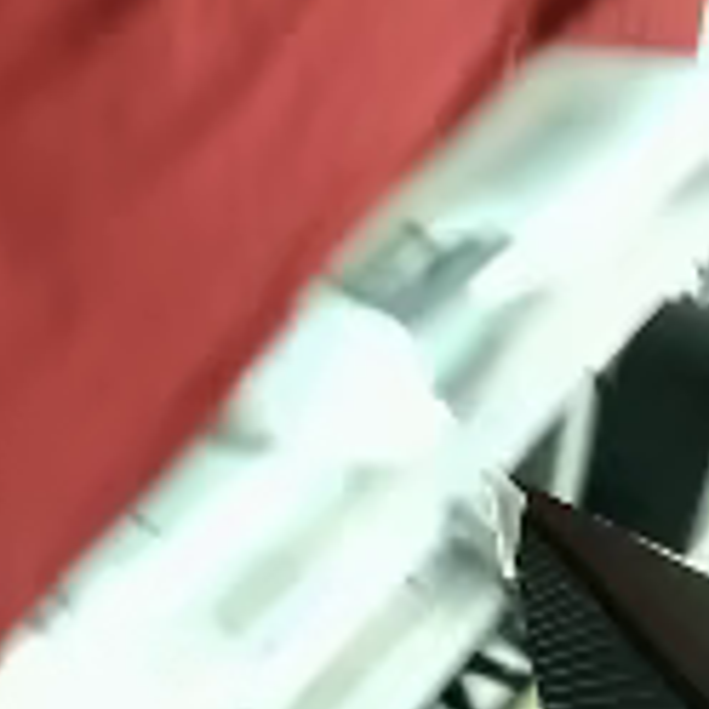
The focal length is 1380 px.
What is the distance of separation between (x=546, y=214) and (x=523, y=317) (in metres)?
0.050

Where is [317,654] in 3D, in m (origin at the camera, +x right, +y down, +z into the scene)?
(-0.016, 0.127, 0.586)

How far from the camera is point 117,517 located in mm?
444

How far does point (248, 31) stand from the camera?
423 mm

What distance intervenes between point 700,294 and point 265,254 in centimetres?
49.1

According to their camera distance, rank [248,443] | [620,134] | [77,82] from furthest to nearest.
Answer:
1. [620,134]
2. [248,443]
3. [77,82]

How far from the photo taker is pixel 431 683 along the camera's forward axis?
0.732 meters

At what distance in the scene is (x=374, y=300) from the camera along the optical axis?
570 millimetres

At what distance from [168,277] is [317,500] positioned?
15.7 cm

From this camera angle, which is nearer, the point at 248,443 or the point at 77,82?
the point at 77,82

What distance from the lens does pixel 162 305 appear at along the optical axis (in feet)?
1.410

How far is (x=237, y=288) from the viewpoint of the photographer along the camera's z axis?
46.7 centimetres

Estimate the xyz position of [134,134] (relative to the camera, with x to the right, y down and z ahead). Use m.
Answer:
(-0.063, -0.064, 0.391)

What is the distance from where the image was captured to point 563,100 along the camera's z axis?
0.651 meters

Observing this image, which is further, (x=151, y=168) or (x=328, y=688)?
(x=328, y=688)

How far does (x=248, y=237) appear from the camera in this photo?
0.465 metres

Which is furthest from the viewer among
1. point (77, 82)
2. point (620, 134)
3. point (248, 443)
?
point (620, 134)

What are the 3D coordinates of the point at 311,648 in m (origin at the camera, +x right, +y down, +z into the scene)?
(-0.018, 0.124, 0.581)

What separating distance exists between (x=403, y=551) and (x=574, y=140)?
0.218 m

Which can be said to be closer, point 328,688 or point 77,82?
point 77,82

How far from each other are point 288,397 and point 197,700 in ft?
0.400

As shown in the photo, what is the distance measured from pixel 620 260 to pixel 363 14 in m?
0.338

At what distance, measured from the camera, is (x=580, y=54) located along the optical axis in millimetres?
646
